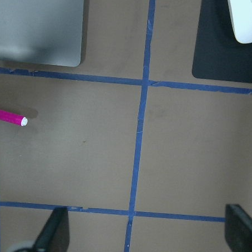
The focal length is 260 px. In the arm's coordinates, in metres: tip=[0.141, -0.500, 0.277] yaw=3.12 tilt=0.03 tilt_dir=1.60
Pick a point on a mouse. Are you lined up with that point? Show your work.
Mouse: at (248, 10)
Spot straight below the gripper: (133, 128)
Gap right in the picture ≈ 0.172 m
Gap up in the picture ≈ 0.179 m
Picture right, in the arm's axes = (cos(yaw), sin(yaw)) = (cos(3.12), sin(3.12)) = (-1.000, 0.022)
Picture up, in the arm's axes = (-sin(yaw), cos(yaw)) = (-0.022, -1.000)
Move = gap right × picture right + gap up × picture up = 0.172 × (-1.000, 0.022) + 0.179 × (-0.022, -1.000) = (-0.176, -0.175) m
Goal = tip + move = (0.141, -0.500) + (-0.176, -0.175) = (-0.035, -0.675) m
Distance to move = √((-0.176)² + (-0.175)²) = 0.248 m
Lined up (within 0.02 m)? 0.248 ≥ 0.02, so no
